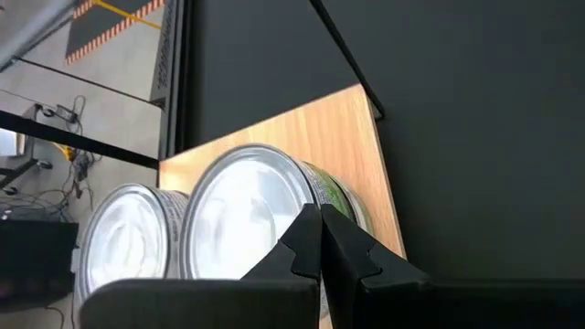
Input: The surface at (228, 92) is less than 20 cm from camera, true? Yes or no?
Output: No
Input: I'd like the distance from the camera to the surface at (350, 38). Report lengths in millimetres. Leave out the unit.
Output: 258
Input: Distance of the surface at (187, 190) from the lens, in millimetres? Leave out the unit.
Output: 248
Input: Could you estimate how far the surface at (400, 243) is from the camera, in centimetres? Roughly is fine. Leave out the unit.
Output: 16
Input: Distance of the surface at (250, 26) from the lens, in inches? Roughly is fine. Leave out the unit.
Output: 13
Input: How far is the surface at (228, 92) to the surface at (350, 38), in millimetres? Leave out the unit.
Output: 137
